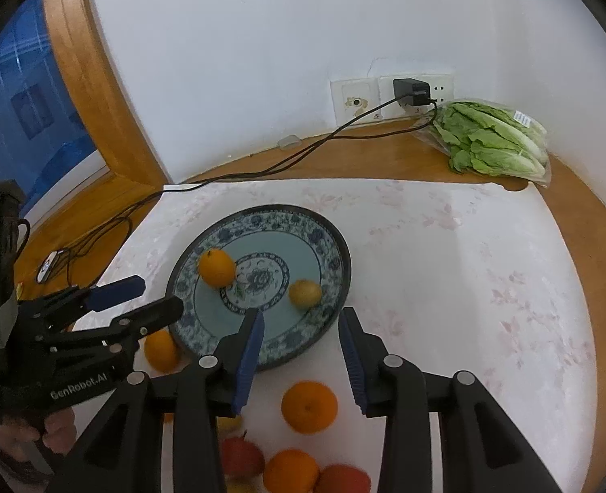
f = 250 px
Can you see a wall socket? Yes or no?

yes

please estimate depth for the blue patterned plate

217 mm

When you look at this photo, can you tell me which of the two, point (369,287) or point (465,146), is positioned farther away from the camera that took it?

point (465,146)

